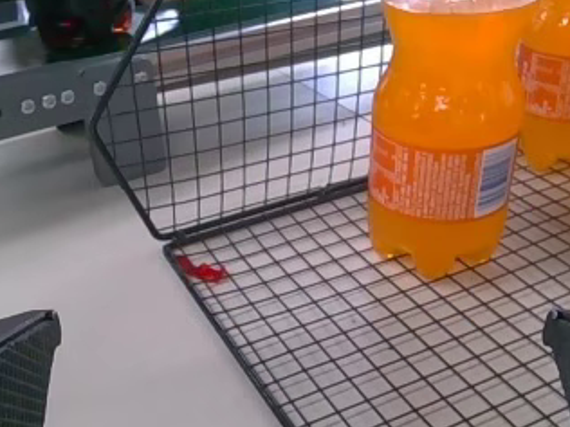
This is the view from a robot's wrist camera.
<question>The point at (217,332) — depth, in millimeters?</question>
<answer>Maybe 300 millimeters.</answer>
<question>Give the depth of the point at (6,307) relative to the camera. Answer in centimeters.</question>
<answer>Its depth is about 32.4 centimeters.</answer>
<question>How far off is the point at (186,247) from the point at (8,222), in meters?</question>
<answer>Roughly 0.111 meters.</answer>
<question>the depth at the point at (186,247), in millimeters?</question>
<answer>362 millimeters.</answer>
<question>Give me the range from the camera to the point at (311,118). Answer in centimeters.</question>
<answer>It's roughly 48.2 centimeters from the lens.</answer>
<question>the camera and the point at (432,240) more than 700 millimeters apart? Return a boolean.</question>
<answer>false</answer>
